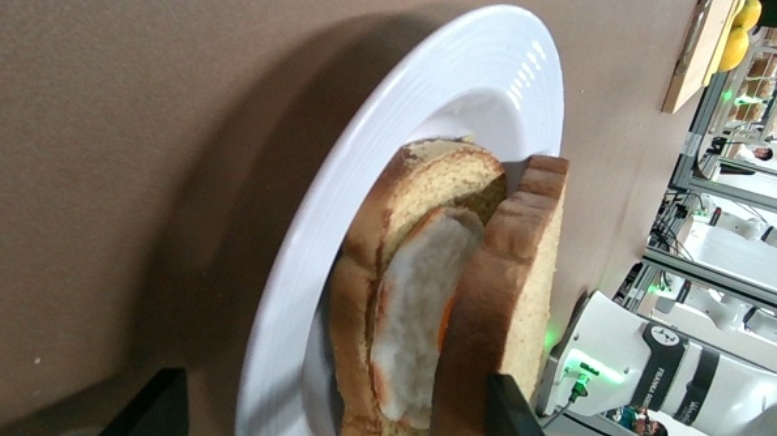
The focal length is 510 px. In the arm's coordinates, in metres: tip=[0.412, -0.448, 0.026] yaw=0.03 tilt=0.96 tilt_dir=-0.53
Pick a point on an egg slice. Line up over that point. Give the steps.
Egg slice: at (422, 274)
Going straight down, the gripper lands at: (263, 348)
Error right in the picture ~ 0.048 m
Error up in the picture ~ 0.022 m
Picture right, in the arm's axes = (cos(yaw), sin(yaw)) = (cos(0.03), sin(0.03)) = (1.000, 0.030)
Picture up, in the arm's axes = (-sin(yaw), cos(yaw)) = (-0.030, 1.000)
Move = error right * picture right + error up * picture up = 0.048 * (1.000, 0.030) + 0.022 * (-0.030, 1.000) = (0.047, 0.023) m
Goal = tip + move = (0.412, -0.448) + (0.047, 0.023) = (0.459, -0.425) m
Distance to move = sqrt(0.047**2 + 0.023**2) = 0.052 m
Lined up to begin with (within 0.02 m)? 0.052 >= 0.02, so no
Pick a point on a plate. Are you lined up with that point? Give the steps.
Plate: at (483, 80)
Going straight down, the gripper lands at: (263, 348)
Error right in the picture ~ 0.088 m
Error up in the picture ~ 0.083 m
Picture right, in the arm's axes = (cos(yaw), sin(yaw)) = (cos(0.03), sin(0.03)) = (1.000, 0.030)
Picture up, in the arm's axes = (-sin(yaw), cos(yaw)) = (-0.030, 1.000)
Move = error right * picture right + error up * picture up = 0.088 * (1.000, 0.030) + 0.083 * (-0.030, 1.000) = (0.086, 0.086) m
Goal = tip + move = (0.412, -0.448) + (0.086, 0.086) = (0.498, -0.362) m
Distance to move = sqrt(0.086**2 + 0.086**2) = 0.122 m
Lined up (within 0.02 m)? 0.122 >= 0.02, so no
